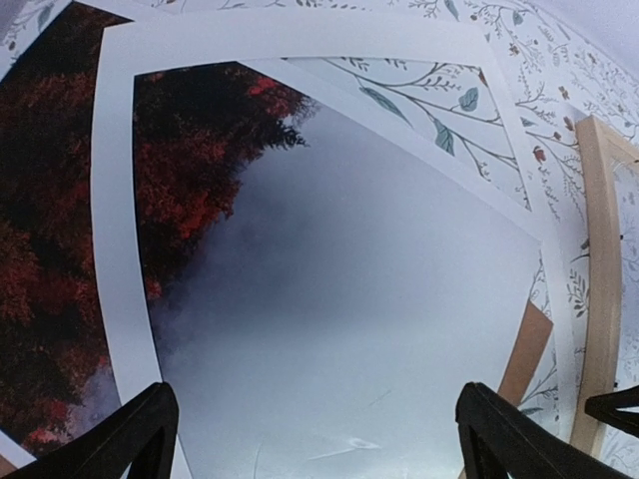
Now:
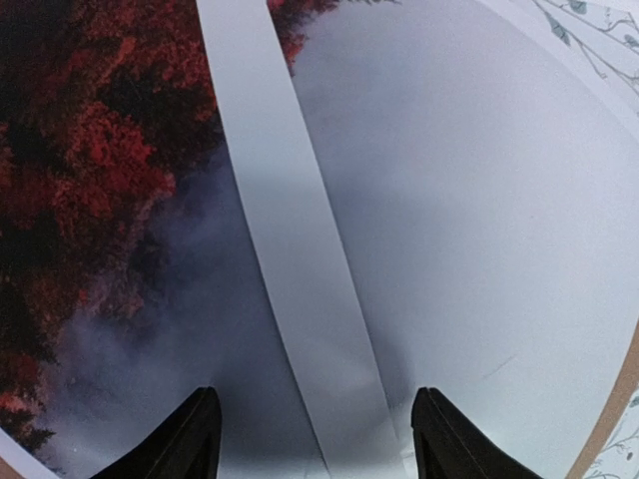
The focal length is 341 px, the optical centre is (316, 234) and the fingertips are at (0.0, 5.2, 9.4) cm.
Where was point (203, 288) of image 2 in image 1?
[183, 355]
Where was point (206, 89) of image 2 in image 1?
[175, 224]
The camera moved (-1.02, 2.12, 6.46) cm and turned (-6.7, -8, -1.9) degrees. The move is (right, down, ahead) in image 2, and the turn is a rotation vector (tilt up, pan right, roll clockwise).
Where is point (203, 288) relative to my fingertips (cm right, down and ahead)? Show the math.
Same point in image 1: (183, 355)
Lens distortion: too large to triangulate
Depth by eye ~ 9.6 cm
Right of the camera ~ -3.3 cm
Down from the camera ~ 1.6 cm
Offset = (right, down, depth) - fingertips = (-3.3, 1.6, 9.6) - (0.0, 5.2, 9.4) = (-3.3, -3.6, 0.2) cm
Between the fingers? no
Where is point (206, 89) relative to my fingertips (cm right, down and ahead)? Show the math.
Same point in image 1: (175, 224)
Lens distortion: too large to triangulate
Depth by eye ~ 10.0 cm
Right of the camera ~ -3.6 cm
Down from the camera ~ -4.7 cm
Offset = (right, down, depth) - fingertips = (-3.6, -4.7, 10.0) - (0.0, 5.2, 9.4) = (-3.6, -9.9, 0.6) cm
Between the fingers? no
